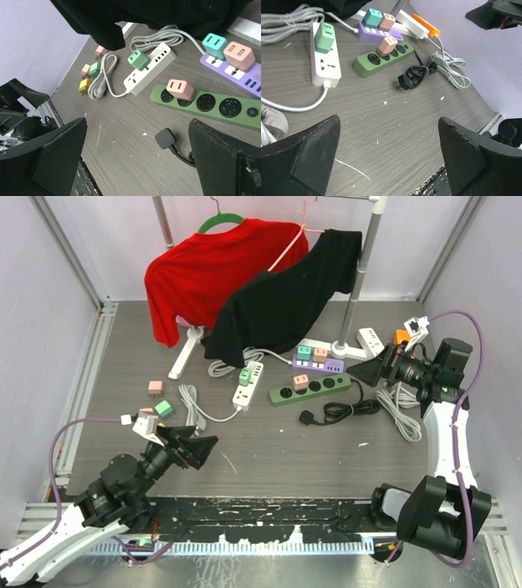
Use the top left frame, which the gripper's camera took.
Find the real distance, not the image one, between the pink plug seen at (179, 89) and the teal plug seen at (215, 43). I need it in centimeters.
It's about 10.3 centimeters.

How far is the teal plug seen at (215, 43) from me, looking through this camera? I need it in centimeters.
About 31.2 centimeters.

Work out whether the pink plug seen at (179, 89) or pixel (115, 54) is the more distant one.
I'd go with pixel (115, 54).

